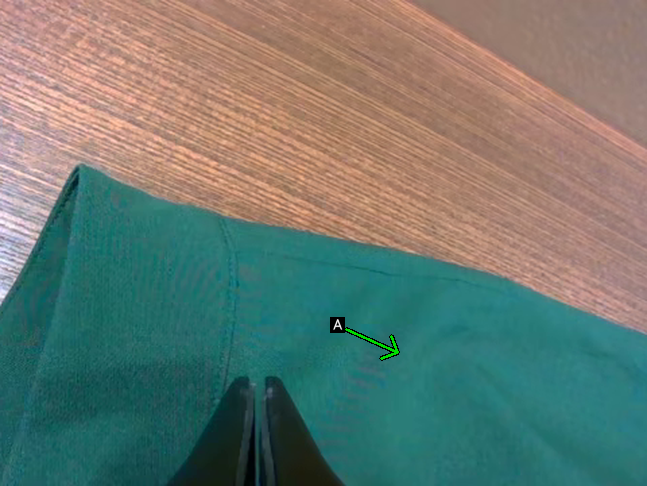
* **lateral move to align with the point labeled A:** 0.046m to the right
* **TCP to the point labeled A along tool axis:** 0.046m
